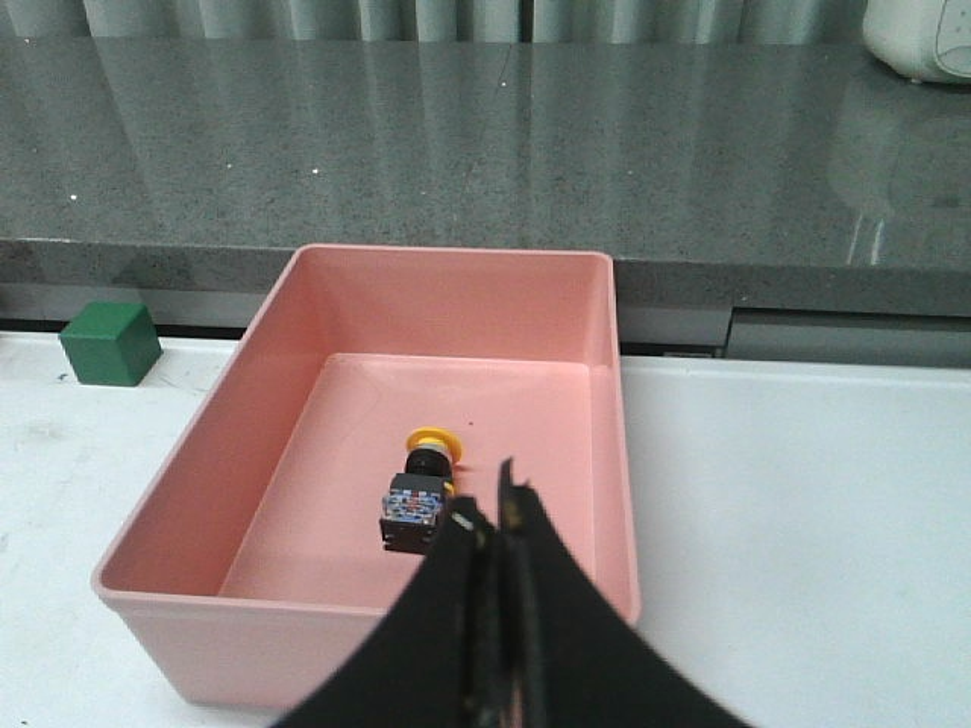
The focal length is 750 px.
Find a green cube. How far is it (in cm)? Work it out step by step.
Position in the image: (109, 342)
Edges: (107, 384), (112, 303)
Size in pixels = √((112 - 107)² + (384 - 303)²) = 81 px
Actual size ≈ 6.6 cm
Depth = focal length · actual size / size in pixels = 750 · 6.6 / 81 = 61.1 cm
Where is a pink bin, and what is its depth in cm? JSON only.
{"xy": [248, 569], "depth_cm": 45.1}
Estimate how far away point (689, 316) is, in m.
0.607
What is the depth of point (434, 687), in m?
0.067
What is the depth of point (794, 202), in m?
0.639
